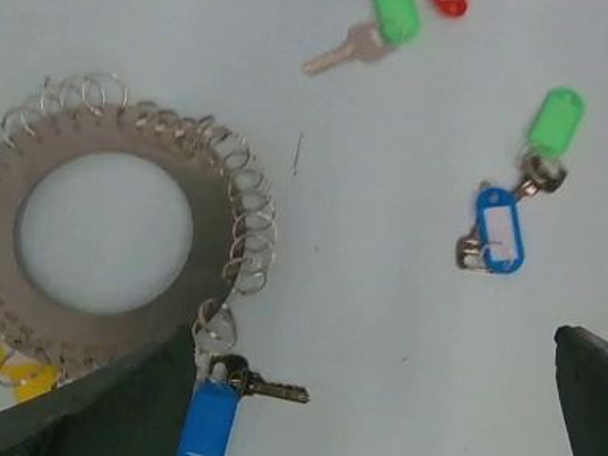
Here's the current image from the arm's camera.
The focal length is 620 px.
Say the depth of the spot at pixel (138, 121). Depth: 0.342 m.
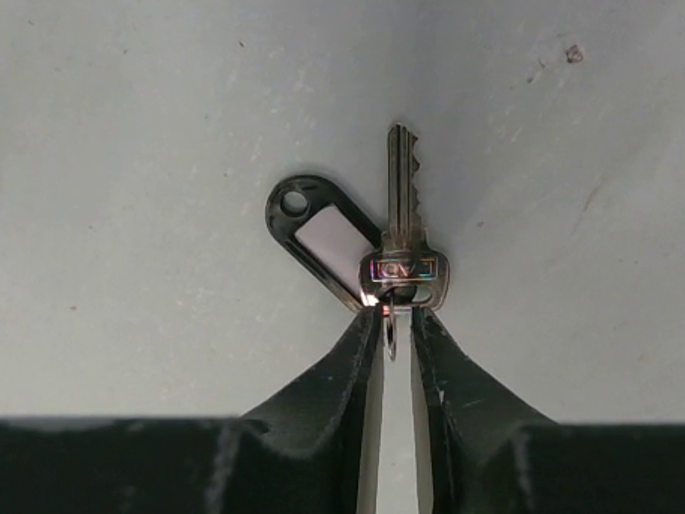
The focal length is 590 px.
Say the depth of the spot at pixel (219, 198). Depth: 0.156 m.
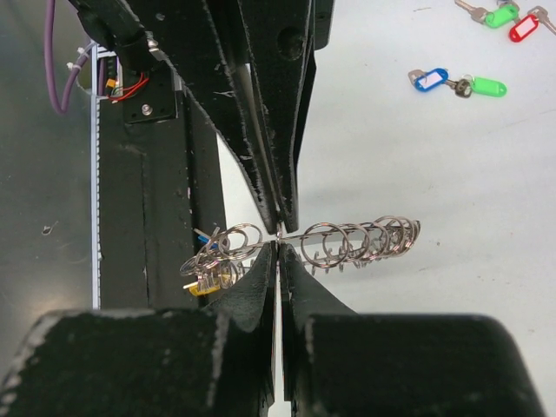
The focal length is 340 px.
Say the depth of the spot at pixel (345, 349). Depth: 0.032 m.
